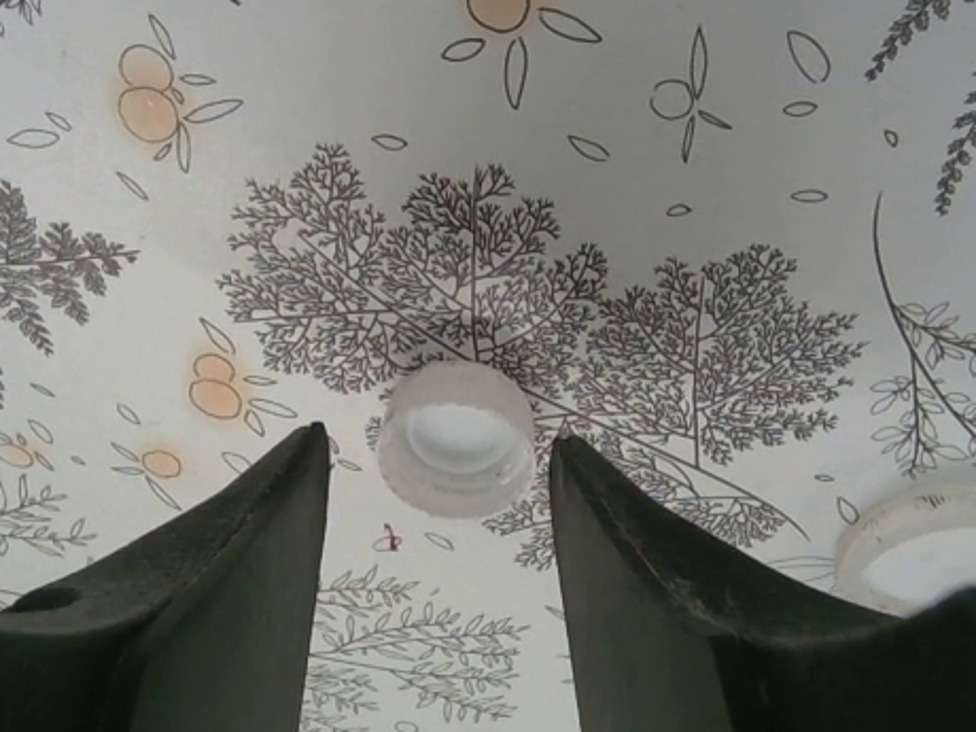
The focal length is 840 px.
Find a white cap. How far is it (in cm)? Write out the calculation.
Position in the image: (455, 436)
Opposite edges: (456, 361), (456, 514)
Apparent size = 514 - 361 = 153 px
True size: about 3.1 cm
Distance = focal length * true size / apparent size = 840 * 3.1 / 153 = 17.0 cm
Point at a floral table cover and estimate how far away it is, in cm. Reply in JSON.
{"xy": [720, 90], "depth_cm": 13.1}
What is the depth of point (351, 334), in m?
0.162
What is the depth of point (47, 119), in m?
0.143
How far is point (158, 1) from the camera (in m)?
0.131
